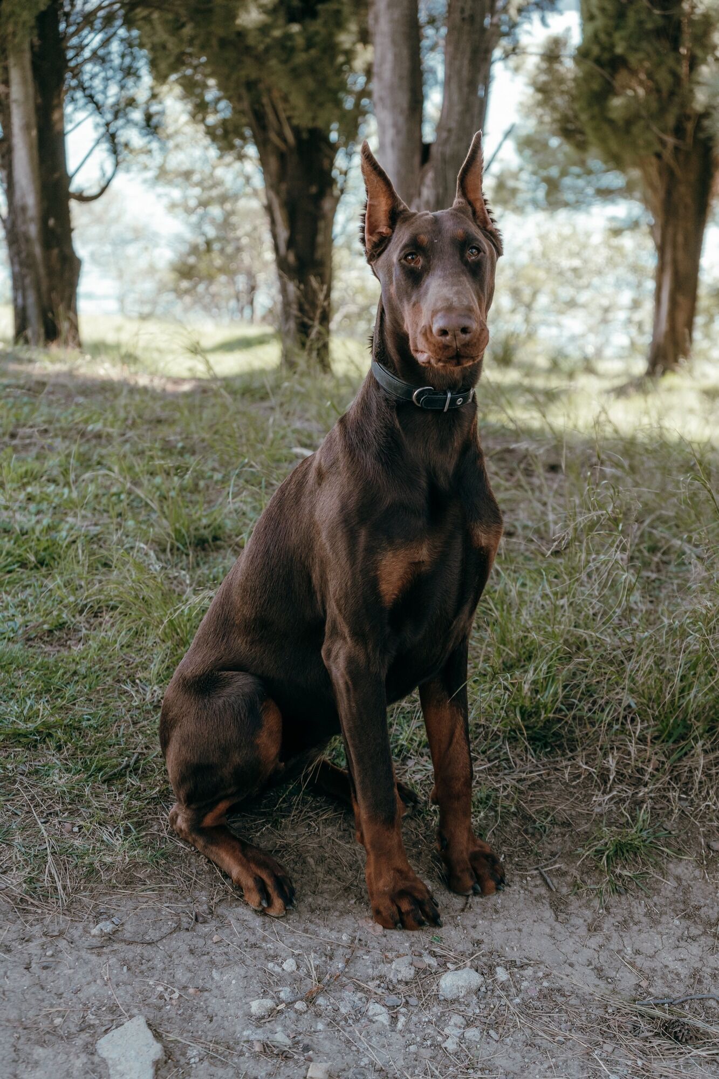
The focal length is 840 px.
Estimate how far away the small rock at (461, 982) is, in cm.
220.3
